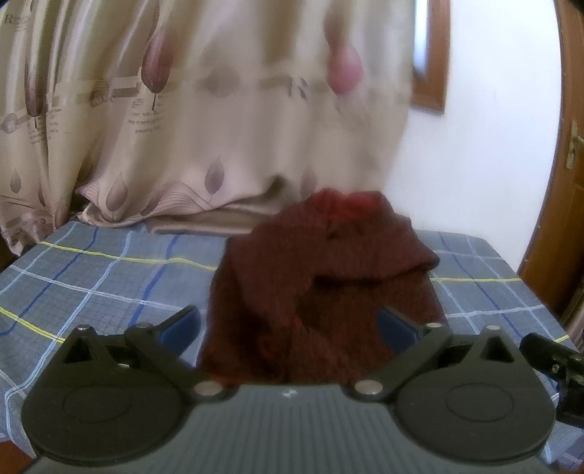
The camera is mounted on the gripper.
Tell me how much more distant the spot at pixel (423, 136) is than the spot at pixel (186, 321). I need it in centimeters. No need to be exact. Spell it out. forty-six centimetres
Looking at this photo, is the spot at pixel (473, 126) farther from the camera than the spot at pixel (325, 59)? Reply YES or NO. YES
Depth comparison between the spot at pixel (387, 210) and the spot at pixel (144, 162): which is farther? the spot at pixel (387, 210)
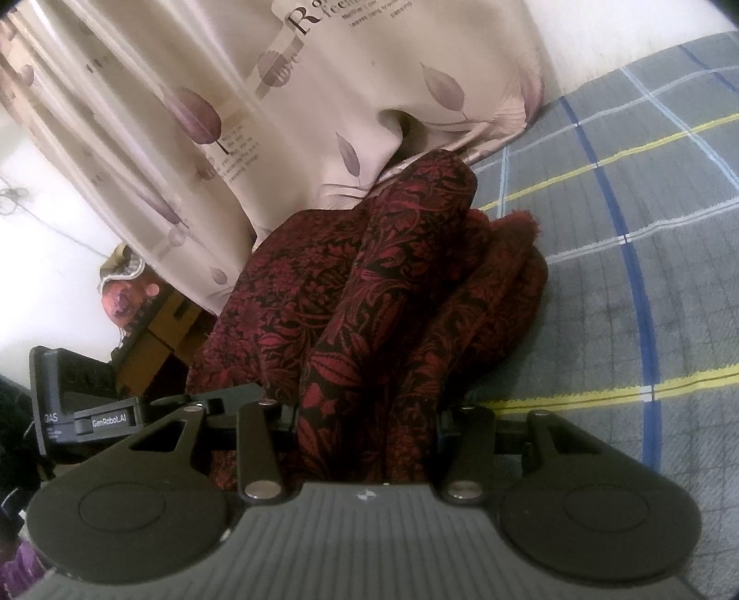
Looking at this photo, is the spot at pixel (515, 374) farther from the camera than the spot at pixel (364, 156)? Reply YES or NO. NO
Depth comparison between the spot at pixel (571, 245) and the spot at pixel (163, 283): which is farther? the spot at pixel (163, 283)
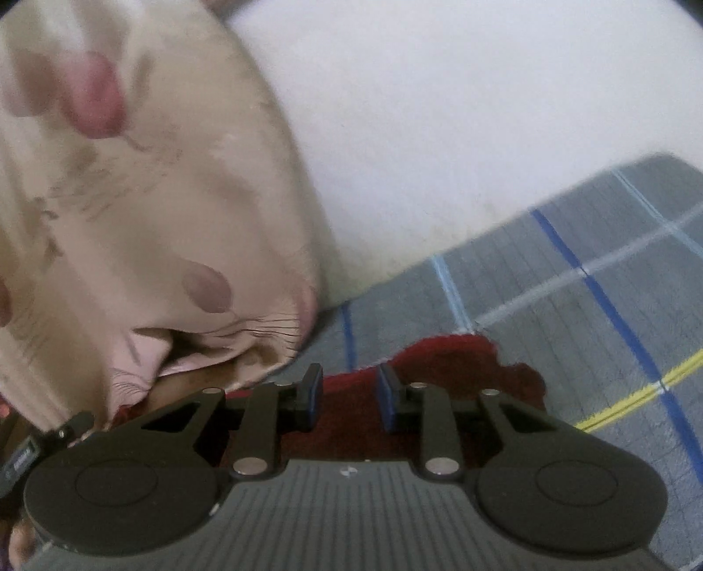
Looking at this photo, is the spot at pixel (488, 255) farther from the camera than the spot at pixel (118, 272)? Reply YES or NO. NO
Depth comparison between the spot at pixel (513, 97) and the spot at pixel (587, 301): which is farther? the spot at pixel (513, 97)
